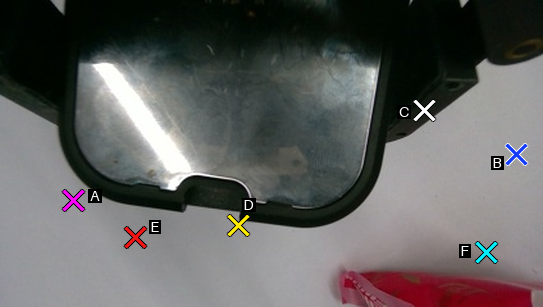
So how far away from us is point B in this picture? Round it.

16 centimeters.

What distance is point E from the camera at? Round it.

16 centimeters.

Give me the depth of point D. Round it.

16 centimeters.

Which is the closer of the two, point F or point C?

Point C.

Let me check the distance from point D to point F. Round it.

15 centimeters.

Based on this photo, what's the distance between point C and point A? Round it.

18 centimeters.

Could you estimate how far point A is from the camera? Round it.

16 centimeters.

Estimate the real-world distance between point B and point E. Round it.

22 centimeters.

